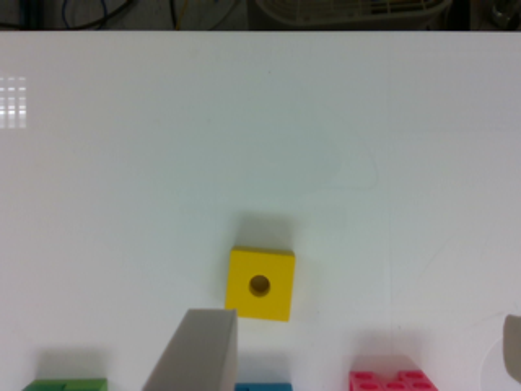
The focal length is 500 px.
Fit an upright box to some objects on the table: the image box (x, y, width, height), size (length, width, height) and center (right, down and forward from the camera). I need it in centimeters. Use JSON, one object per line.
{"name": "yellow block", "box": [225, 248, 70, 73], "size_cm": [5.1, 4.8, 2.7], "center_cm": [0.0, 6.5, 38.3]}

